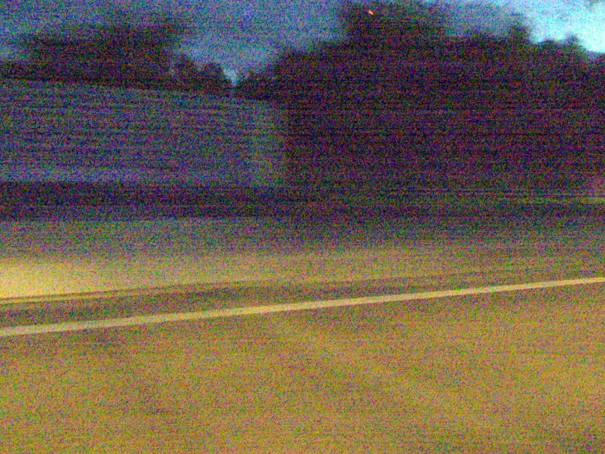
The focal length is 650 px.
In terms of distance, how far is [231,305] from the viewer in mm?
7322

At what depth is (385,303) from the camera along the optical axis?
297 inches

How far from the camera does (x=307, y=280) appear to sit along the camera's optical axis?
8.62 m

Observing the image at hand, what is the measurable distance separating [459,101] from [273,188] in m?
16.3

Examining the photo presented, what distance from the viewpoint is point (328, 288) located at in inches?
331

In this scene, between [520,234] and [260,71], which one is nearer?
[520,234]

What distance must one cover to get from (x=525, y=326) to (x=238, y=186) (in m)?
21.7

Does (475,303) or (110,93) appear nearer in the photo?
(475,303)

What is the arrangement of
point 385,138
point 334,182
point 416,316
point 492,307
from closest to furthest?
point 416,316 → point 492,307 → point 334,182 → point 385,138

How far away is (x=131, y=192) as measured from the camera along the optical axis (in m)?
26.6

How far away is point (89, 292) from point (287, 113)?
32581 millimetres

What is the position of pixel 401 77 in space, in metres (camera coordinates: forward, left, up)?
(39.04, -6.10, 8.85)

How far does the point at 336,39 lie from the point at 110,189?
1984 centimetres

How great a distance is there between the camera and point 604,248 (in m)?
11.5

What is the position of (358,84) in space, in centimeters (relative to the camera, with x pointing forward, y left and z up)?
(3814, -338, 819)

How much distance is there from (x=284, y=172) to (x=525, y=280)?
24.8m

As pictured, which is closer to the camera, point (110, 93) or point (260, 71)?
point (110, 93)

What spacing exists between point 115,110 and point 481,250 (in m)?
19.6

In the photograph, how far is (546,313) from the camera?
7141mm

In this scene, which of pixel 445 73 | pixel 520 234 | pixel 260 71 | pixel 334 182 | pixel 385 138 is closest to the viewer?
pixel 520 234

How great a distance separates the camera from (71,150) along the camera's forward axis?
25.6 metres

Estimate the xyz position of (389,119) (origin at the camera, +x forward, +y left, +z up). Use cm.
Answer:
(3641, -500, 592)

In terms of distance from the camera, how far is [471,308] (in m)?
7.32
